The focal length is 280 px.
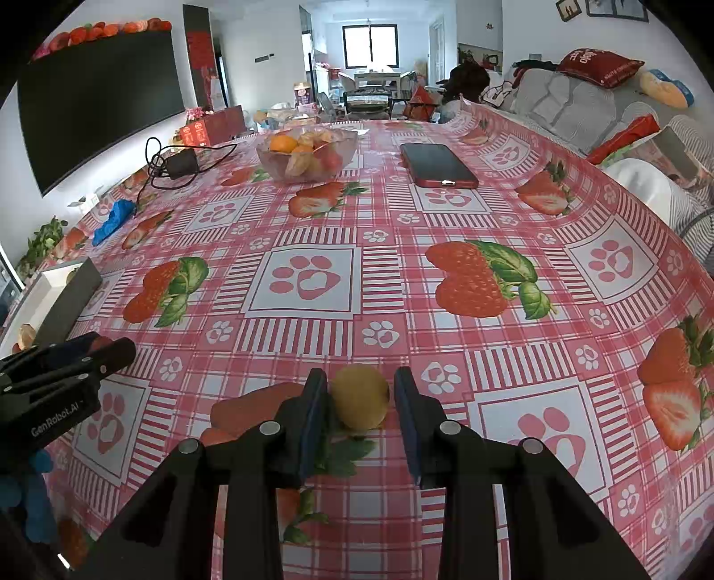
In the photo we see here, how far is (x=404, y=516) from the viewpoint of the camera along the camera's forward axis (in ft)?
0.279

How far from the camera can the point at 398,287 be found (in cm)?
17.2

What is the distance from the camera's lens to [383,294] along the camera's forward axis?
0.553 ft

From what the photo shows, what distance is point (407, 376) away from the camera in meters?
0.107

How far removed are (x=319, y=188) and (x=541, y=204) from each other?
9.75 inches

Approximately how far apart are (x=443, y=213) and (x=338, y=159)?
0.138 m

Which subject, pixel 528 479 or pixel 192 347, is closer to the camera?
pixel 528 479

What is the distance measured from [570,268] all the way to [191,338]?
0.286 meters

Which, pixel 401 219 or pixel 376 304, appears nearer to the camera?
pixel 376 304

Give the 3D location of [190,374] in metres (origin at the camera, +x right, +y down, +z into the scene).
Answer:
(-0.098, 0.040, 0.134)

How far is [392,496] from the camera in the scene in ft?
0.300

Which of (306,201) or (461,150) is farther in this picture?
(461,150)

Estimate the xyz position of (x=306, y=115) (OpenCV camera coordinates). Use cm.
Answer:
(-19.9, -70.6, 83.7)

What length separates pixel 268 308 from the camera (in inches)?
6.49

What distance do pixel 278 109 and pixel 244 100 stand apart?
399.3 centimetres

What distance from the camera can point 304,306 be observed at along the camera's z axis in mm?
165

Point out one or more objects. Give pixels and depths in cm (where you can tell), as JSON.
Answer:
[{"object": "red phone", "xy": [437, 165], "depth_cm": 30.0}, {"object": "pink strawberry cloth", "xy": [313, 286], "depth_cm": 17.6}, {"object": "sofa", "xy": [580, 112]}, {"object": "small yellow-brown fruit", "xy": [360, 397], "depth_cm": 10.5}]

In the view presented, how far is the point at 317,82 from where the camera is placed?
3.942 meters
